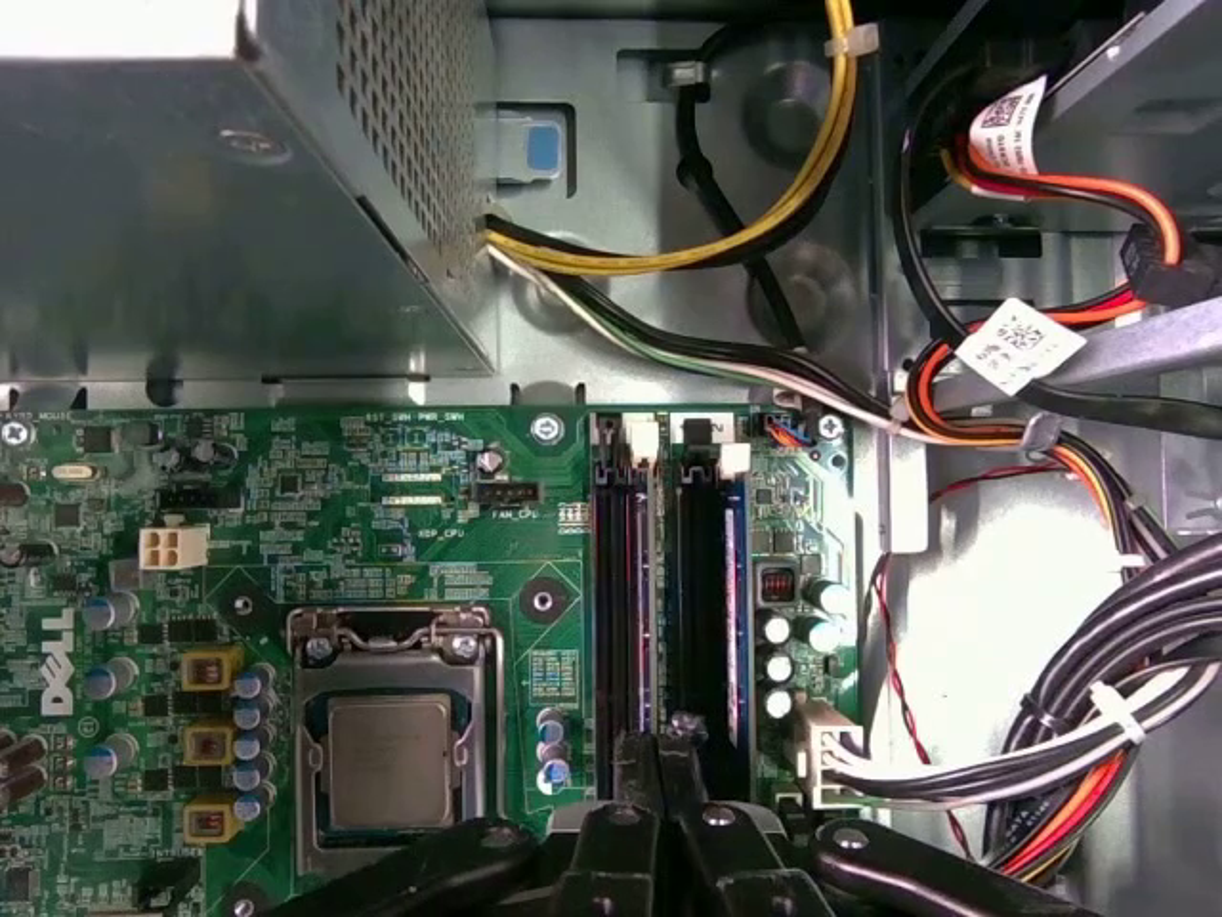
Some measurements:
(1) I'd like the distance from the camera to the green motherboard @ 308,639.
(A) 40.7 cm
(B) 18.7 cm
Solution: (B) 18.7 cm
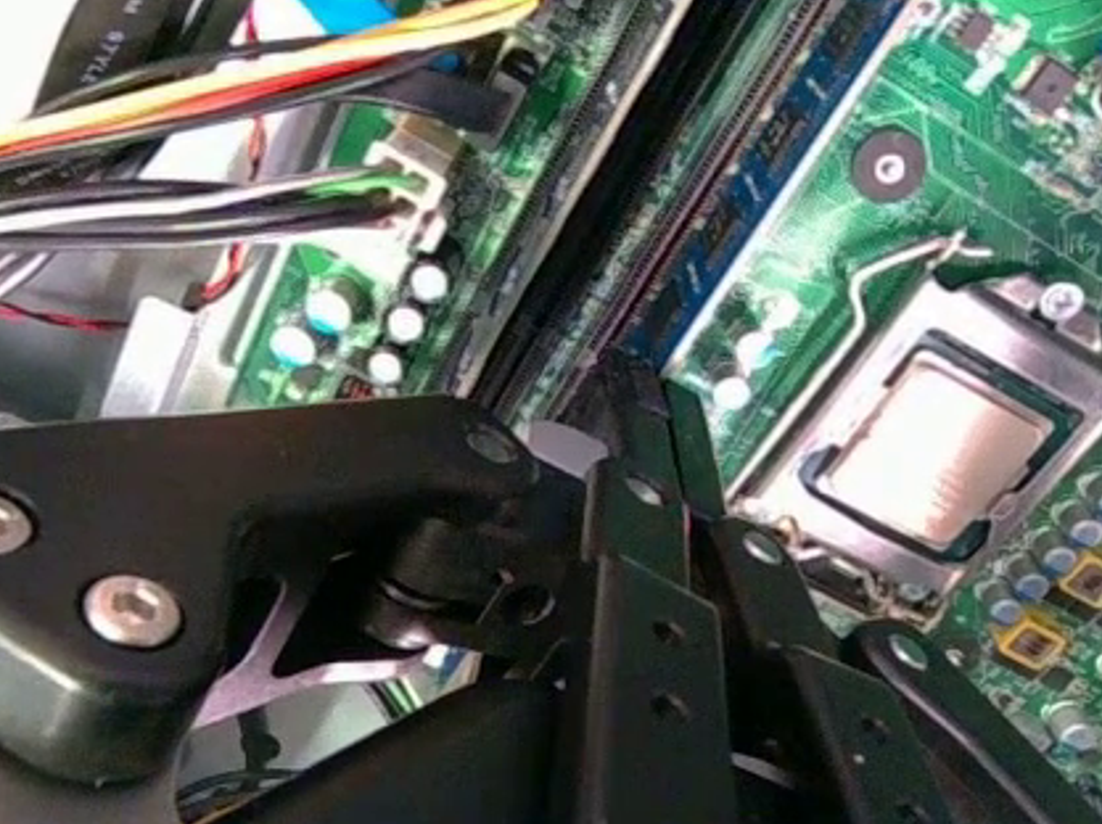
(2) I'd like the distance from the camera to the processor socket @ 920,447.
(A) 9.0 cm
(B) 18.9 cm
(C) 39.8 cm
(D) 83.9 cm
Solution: (B) 18.9 cm
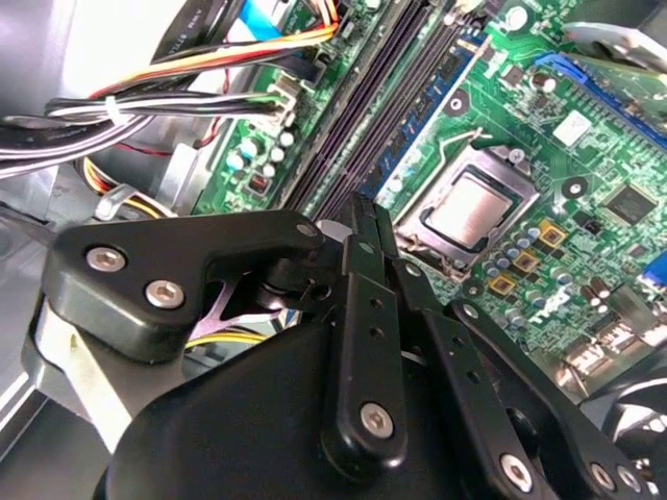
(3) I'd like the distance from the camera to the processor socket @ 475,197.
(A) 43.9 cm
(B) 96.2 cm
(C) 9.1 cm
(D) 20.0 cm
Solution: (D) 20.0 cm
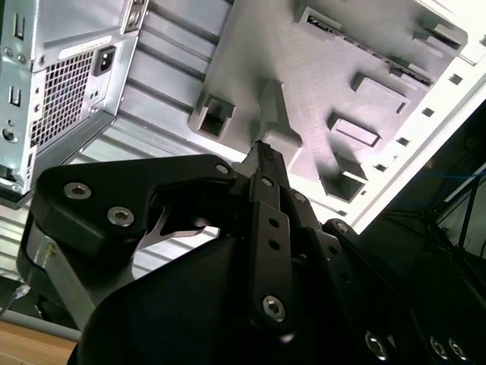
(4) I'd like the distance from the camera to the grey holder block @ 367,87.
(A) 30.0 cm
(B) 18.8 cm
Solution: (A) 30.0 cm
